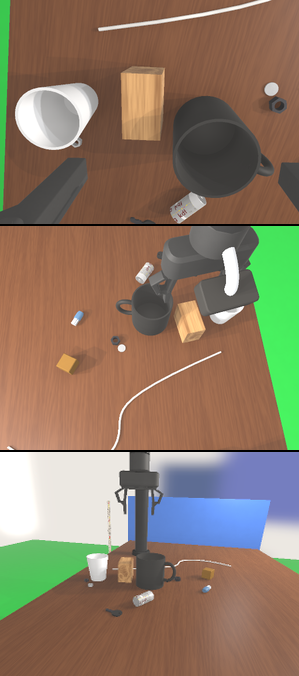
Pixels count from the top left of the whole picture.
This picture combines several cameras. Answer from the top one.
The displacement from the fingertips to the battery in the end-effector frame is 1.2 centimetres right, 17.8 centimetres down and 18.4 centimetres forward.
The forward distance from the fingertips along the gripper's pointing direction to the mug seen at (215, 149) is 20.5 centimetres.
The lateral offset of the coin from the gripper fingertips is 12.3 centimetres right.
In the left-right direction, the nut seen at (281, 106) is displaced from the claw by 13.9 centimetres right.
The cup seen at (55, 114) lies roughly 23.9 centimetres from the fingertips.
The distance from the fingertips to the block seen at (142, 103) is 15.1 centimetres.
